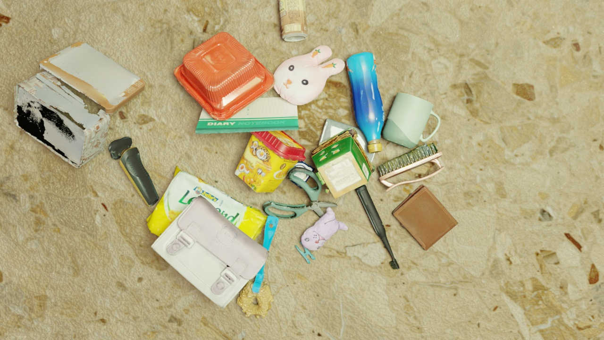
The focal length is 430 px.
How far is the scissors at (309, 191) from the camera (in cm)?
95.9
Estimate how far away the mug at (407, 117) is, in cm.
95.5
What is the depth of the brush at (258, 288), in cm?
97.5
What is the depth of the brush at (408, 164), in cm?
97.5
